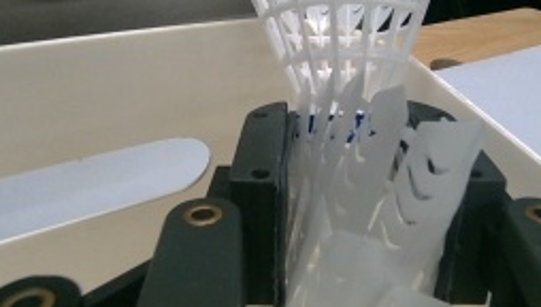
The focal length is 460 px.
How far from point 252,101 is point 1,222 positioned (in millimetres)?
181

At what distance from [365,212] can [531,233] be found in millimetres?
25

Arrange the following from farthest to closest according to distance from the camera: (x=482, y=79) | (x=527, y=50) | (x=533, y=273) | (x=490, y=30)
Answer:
(x=490, y=30), (x=527, y=50), (x=482, y=79), (x=533, y=273)

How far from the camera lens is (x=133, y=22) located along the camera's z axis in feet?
5.047

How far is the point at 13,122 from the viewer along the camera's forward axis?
115 mm

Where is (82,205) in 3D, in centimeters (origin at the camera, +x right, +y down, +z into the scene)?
(-10.2, 2.8, 25.9)

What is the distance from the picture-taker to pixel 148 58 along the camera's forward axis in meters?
0.121

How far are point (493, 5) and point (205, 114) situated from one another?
1.588 meters

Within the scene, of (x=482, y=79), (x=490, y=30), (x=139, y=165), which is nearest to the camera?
(x=139, y=165)

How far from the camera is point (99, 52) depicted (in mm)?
114

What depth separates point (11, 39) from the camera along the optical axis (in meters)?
1.390

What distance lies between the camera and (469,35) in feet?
1.652

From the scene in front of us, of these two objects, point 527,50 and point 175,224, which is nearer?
point 175,224

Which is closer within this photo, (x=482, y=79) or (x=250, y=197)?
(x=250, y=197)

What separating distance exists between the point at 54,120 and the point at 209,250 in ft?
0.243

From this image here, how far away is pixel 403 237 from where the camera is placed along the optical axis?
0.076m

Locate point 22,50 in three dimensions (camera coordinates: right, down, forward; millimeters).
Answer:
(-56, -23, 105)

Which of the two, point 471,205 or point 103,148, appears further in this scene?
point 103,148

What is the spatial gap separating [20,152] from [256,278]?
0.075m

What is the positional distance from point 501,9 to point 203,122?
1.601 meters

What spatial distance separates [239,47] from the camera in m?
0.127

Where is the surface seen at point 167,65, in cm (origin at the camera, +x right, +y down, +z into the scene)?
(-2.8, -2.4, 12.5)

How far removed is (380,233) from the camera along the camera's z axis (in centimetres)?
7.7
